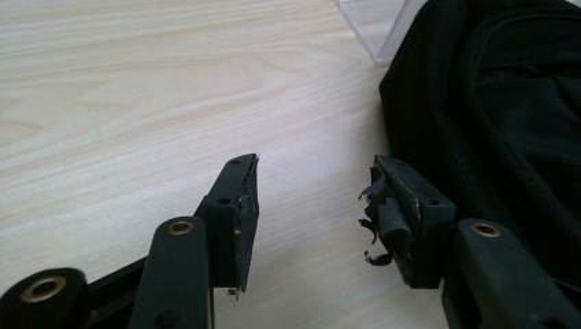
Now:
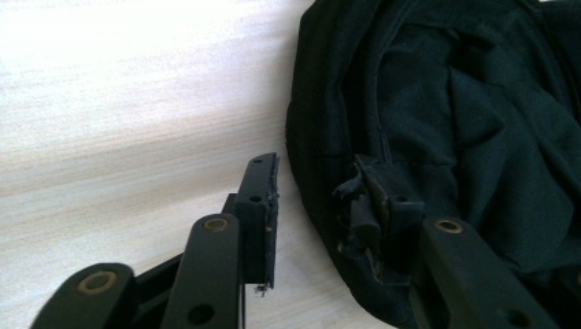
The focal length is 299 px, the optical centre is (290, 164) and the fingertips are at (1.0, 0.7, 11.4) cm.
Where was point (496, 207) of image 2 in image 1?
out of view
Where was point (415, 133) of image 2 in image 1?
[545, 149]
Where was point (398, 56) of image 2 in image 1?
[489, 87]
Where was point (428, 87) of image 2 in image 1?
[536, 99]
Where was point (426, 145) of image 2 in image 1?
[567, 159]
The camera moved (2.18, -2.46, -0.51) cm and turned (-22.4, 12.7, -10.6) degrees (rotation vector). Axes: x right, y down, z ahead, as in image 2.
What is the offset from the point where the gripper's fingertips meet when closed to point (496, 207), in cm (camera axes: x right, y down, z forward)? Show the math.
Match in image 1: out of view, so can't triangulate
Estimated depth ≈ 15.1 cm
Right of the camera = (x − centre x) × depth / focal length = (496 − 290) × 15.1 / 299 = 10.4 cm
Down from the camera = (y − centre y) × depth / focal length = (207 − 164) × 15.1 / 299 = 2.2 cm
Offset = (right, down, depth) − fingertips = (10.4, 2.2, 15.1) − (1.0, 0.7, 11.4) = (9.4, 1.5, 3.7) cm
Between the fingers? no
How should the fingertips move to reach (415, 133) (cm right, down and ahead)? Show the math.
Match in image 1: (545, 149)
Lens distortion: small
Corrected for the turn = (545, 149) rotated by (22.4, -12.7, 10.6) degrees = (468, 75)
Disparity in y = 75 − 133 = -58 px
Pixels from centre = 75 − 164 = -89 px
Depth = (focal length × move down − pixels from centre × move ahead) / disparity = (299 × (-2.46) − (-89) × (-0.51)) / (-58) = (-735.54 − 45.39) / (-58) = -780.93 / (-58) = 13.5 cm
Right of the camera = (x − centre x) × depth / focal length = (415 − 290) × 13.5 / 299 = 5.6 cm
Down from the camera = (y − centre y) × depth / focal length = (133 − 164) × 13.5 / 299 = -1.4 cm
Offset = (right, down, depth) − fingertips = (5.6, -1.4, 13.5) − (1.0, 0.7, 11.4) = (4.6, -2.1, 2.1) cm
Between the fingers? no
